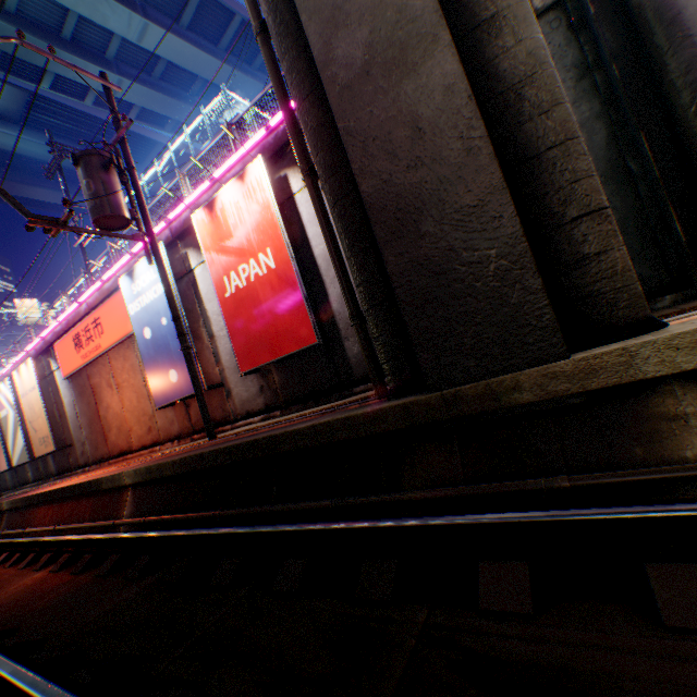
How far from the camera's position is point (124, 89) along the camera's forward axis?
2958 cm

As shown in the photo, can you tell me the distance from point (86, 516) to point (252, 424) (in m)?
4.87

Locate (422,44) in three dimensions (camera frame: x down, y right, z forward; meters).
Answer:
(-3.31, 0.80, 3.79)

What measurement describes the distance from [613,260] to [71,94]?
4350 cm

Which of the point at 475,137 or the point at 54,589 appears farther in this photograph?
the point at 54,589

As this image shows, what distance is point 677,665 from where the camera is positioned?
1.64 meters

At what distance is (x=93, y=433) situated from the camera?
49.3 feet

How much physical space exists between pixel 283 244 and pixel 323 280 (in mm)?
1187

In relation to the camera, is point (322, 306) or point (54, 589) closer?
point (54, 589)

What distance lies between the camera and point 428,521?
298 centimetres

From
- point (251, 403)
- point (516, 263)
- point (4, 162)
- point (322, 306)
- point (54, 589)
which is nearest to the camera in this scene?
point (516, 263)

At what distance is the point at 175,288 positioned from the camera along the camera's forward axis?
32.3ft

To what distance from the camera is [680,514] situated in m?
2.11

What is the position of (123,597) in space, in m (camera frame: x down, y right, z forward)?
(3.11, -2.81, 4.35)

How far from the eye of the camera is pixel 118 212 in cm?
796

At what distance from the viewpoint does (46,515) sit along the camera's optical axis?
10.9 metres

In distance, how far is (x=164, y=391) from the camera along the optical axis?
10.7 metres

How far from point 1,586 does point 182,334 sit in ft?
19.0

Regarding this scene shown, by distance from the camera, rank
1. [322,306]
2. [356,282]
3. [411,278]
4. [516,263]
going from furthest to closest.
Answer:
1. [322,306]
2. [356,282]
3. [411,278]
4. [516,263]

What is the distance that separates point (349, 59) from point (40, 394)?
745 inches

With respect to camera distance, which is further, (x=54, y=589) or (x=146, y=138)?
(x=146, y=138)

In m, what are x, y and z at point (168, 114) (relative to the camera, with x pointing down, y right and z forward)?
(-22.31, -17.21, 33.28)

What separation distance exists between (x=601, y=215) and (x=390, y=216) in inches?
86.0
